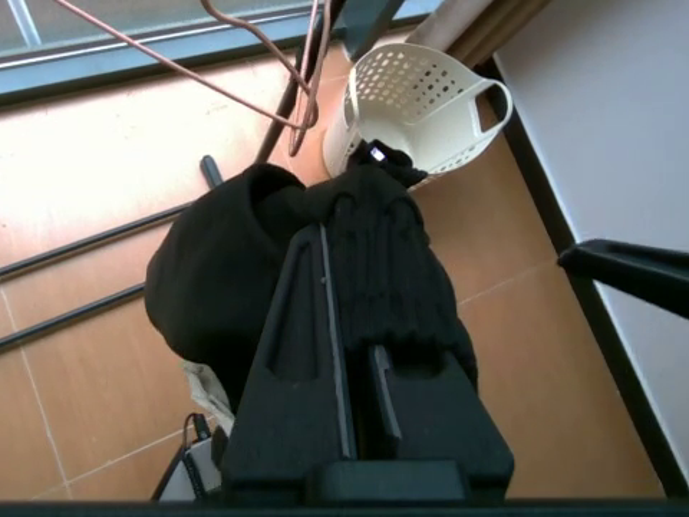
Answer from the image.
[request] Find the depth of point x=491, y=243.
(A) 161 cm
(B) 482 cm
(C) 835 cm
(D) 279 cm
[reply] A
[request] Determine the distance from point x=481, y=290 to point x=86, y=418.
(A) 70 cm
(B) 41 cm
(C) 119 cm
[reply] C
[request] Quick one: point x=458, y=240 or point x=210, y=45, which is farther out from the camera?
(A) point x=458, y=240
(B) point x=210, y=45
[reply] A
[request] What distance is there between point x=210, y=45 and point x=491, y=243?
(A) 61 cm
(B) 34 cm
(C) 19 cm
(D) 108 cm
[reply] D
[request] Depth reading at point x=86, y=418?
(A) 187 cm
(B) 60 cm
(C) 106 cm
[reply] C
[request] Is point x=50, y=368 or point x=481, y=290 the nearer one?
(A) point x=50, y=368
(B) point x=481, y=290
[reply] A
